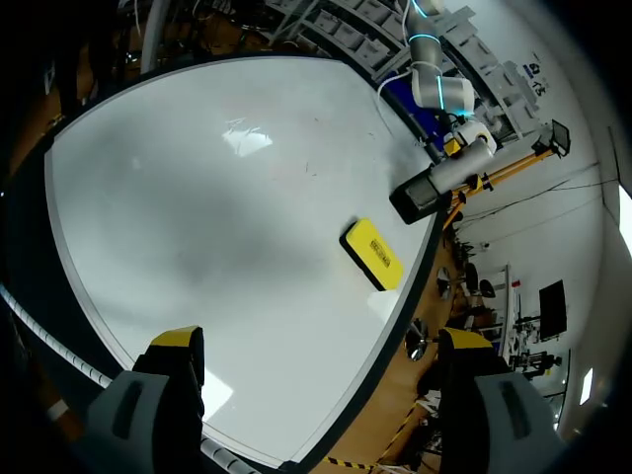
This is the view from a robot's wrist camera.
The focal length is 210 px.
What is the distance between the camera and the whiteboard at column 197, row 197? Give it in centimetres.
20.0 cm
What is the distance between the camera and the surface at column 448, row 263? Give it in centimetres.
220.2 cm
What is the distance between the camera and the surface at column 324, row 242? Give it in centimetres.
27.6 cm
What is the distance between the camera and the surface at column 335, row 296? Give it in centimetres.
26.1 cm
